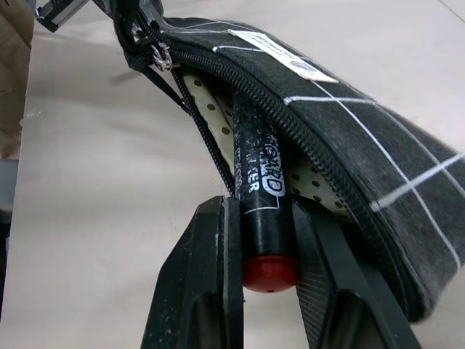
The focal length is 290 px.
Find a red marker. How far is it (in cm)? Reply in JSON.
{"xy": [260, 195], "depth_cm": 8.8}
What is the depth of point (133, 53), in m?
0.149
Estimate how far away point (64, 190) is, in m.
0.204
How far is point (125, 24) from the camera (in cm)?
14.0
